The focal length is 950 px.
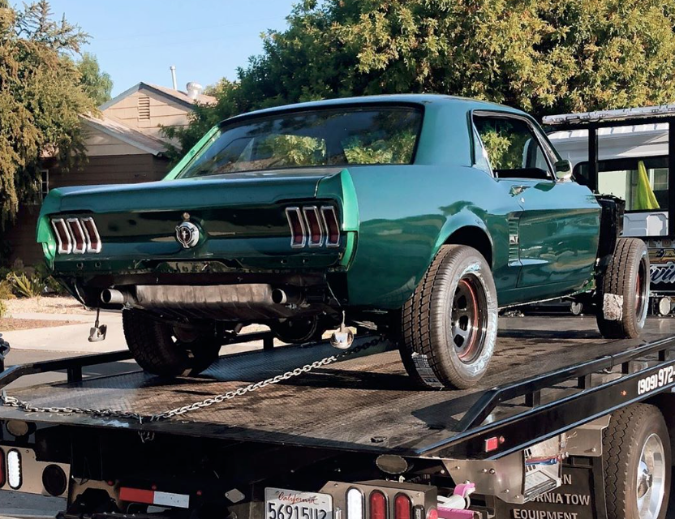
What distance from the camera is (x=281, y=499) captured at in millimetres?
3572

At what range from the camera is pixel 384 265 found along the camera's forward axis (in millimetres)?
4016

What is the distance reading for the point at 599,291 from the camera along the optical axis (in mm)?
6430

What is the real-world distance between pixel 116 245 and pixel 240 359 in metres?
1.93

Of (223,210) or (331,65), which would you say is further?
(331,65)

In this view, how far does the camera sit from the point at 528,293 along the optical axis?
18.0 ft

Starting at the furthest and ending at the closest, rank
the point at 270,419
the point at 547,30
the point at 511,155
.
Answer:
the point at 547,30
the point at 511,155
the point at 270,419

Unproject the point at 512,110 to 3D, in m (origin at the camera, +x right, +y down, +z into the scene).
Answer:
(1.04, -0.89, 5.68)

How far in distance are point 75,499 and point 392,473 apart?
1.68m

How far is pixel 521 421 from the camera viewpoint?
11.8 feet

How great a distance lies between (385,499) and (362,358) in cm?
243

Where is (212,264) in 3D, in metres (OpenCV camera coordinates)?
(-0.54, 0.02, 4.12)

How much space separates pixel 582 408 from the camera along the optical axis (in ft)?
13.5

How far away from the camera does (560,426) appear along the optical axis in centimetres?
393

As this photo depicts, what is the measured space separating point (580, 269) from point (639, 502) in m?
1.61

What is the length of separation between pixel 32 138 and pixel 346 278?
19.7 meters

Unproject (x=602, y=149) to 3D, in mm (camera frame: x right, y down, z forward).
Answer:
(3208, -1331, 11516)

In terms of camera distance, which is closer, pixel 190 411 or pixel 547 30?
pixel 190 411

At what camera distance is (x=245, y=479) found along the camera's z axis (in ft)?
12.1

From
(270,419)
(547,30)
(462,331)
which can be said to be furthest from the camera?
(547,30)

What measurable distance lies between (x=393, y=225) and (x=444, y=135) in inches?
35.7

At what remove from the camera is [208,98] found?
3228 cm
